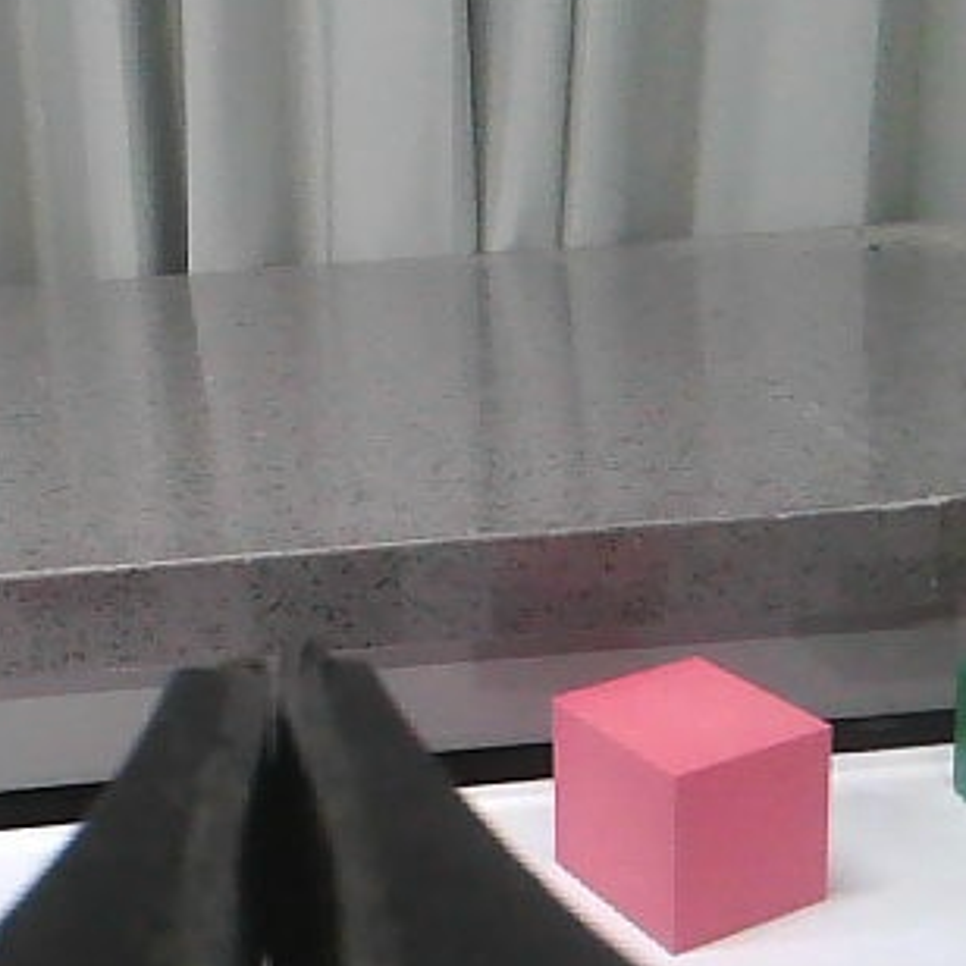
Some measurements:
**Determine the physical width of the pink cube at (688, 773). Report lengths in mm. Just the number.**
82

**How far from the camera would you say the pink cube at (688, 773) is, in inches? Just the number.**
17.5

